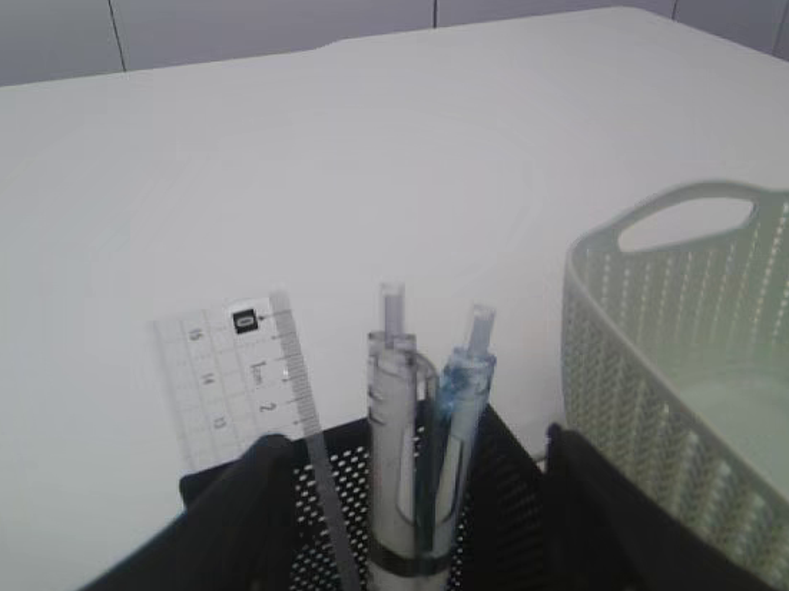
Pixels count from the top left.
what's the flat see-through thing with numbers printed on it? it's a clear plastic ruler marked in centimeters.
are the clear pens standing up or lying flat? they're standing up, leaning slightly in the black mesh container.
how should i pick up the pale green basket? grab it by the cut-out handle on its raised rim and lift it gently.
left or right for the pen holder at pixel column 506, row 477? Right.
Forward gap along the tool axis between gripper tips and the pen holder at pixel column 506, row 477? That'd be 35 millimeters.
